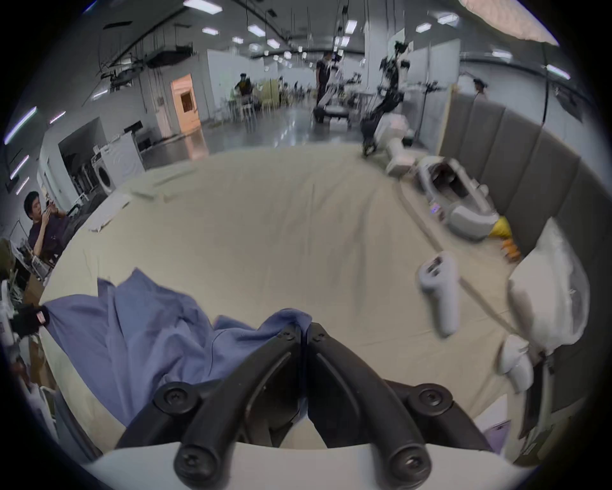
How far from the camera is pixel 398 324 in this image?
212mm

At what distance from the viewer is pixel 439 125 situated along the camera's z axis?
5.293 feet

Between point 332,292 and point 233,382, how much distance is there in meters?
0.211

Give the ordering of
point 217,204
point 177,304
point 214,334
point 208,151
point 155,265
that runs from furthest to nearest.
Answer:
point 208,151 > point 217,204 > point 155,265 > point 177,304 > point 214,334

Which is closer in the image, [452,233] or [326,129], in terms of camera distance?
[452,233]

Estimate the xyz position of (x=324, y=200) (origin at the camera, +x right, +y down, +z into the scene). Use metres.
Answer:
(0.042, -0.101, 0.401)

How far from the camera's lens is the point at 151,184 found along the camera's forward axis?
61.4 centimetres

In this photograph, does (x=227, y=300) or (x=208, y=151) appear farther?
(x=208, y=151)

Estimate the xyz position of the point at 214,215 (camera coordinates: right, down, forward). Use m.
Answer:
(-0.214, -0.070, 0.388)

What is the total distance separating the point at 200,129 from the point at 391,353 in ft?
22.691

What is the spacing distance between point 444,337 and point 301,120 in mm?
4345

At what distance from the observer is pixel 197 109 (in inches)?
176.49

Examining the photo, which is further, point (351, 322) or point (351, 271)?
point (351, 271)

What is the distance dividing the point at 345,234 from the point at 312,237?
5.9 cm

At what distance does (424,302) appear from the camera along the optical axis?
22.9 cm

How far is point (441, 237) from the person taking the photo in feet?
1.016

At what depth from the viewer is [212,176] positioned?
0.546m

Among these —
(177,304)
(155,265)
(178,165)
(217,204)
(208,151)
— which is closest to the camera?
(177,304)

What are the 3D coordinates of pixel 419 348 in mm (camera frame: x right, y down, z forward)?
(152, 138, 185)

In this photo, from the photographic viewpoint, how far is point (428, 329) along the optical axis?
20.1cm

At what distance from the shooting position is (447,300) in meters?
0.201

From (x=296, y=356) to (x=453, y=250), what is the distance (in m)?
0.364

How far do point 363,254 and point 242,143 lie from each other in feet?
10.261
